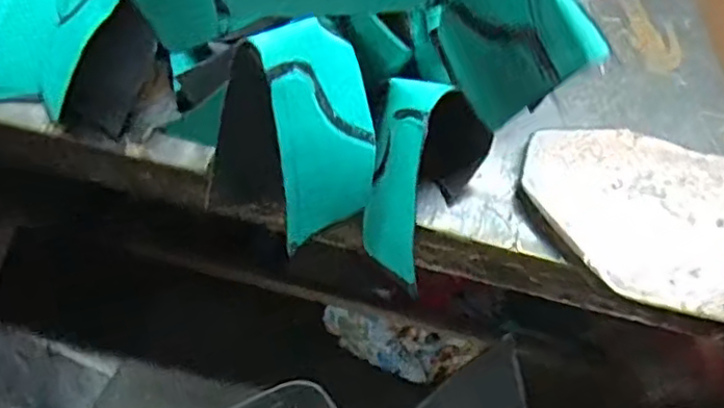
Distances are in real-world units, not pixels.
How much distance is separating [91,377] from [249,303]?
1.334ft

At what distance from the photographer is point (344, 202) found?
552 millimetres

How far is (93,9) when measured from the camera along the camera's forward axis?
1.912 ft

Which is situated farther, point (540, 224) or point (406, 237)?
point (540, 224)

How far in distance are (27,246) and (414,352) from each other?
0.63 metres

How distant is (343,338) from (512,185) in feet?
2.16

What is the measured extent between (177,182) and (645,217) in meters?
0.44

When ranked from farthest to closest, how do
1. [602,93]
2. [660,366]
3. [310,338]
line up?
[310,338] > [660,366] > [602,93]

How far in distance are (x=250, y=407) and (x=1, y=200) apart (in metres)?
0.76

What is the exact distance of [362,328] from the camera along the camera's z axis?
3.773ft

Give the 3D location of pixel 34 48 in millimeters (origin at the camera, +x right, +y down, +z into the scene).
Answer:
(-308, -147, 637)

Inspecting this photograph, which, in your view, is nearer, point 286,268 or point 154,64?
point 154,64

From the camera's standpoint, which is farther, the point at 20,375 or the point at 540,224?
the point at 20,375

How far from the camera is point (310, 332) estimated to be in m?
1.18

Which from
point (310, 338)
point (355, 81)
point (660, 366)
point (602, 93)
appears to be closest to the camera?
point (355, 81)

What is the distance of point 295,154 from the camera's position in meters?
0.52

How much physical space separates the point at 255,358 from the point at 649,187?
2.387 feet

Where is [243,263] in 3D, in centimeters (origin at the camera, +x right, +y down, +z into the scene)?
(-19.3, 9.8, 110.5)

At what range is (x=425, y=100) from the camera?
21.26 inches

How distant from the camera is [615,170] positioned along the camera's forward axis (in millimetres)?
628

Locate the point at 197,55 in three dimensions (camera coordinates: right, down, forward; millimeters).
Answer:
(-157, -141, 644)

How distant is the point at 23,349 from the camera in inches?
29.02

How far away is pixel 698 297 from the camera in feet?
1.88
